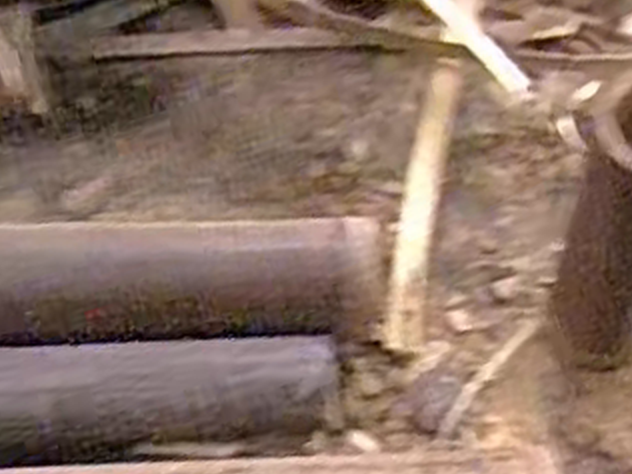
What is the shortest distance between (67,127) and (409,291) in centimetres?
26.5

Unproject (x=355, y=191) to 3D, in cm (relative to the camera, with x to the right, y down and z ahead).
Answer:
(2.8, -3.2, 79.6)

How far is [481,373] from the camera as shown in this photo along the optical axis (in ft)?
2.32

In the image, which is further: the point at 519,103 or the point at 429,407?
the point at 519,103

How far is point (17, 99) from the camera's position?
783 millimetres

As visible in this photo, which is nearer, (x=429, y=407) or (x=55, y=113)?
(x=429, y=407)

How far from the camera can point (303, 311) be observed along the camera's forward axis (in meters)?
0.71

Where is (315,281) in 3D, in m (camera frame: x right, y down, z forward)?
(0.000, 0.028, 0.706)

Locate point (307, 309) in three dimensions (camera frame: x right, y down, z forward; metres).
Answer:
(-0.006, 0.046, 0.709)

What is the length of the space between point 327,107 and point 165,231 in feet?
0.54

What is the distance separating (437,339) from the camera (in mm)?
730

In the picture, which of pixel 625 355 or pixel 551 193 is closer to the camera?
pixel 625 355

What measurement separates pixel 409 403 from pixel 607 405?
0.405ft

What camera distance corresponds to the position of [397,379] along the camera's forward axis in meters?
0.71

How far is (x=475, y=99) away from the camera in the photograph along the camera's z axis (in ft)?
2.66

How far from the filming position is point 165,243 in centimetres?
72.1

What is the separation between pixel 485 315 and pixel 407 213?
87 millimetres

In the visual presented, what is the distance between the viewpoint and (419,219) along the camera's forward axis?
763mm

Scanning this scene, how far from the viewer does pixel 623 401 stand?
688mm

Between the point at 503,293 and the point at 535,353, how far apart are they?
5.7 cm

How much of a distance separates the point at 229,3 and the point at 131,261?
0.20 m
